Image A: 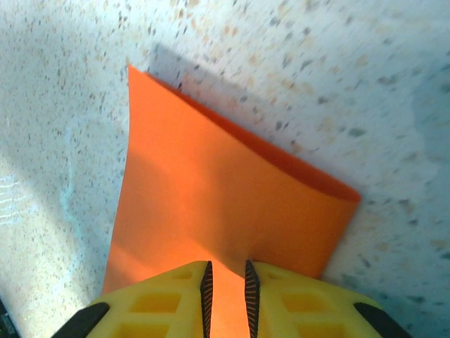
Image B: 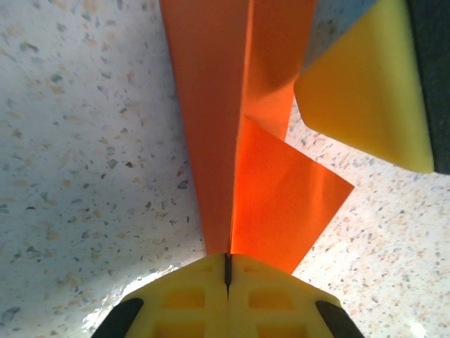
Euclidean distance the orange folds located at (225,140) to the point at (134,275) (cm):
6
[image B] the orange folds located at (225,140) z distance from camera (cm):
10
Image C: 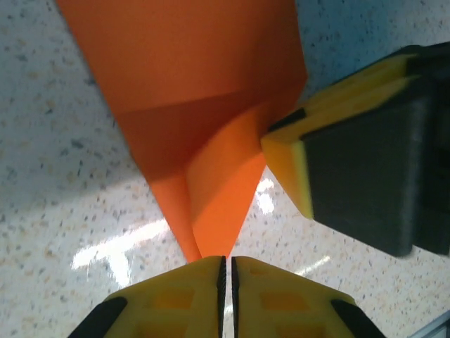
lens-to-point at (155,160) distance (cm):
13
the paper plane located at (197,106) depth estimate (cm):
13
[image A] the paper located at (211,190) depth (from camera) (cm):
10
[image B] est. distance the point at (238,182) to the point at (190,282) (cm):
5
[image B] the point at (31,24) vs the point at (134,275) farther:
point at (134,275)
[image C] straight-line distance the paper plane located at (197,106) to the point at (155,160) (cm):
3
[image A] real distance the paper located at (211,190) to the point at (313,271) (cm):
4
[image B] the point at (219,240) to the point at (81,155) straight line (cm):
6
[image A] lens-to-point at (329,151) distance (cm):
7
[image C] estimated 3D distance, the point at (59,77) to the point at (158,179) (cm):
6
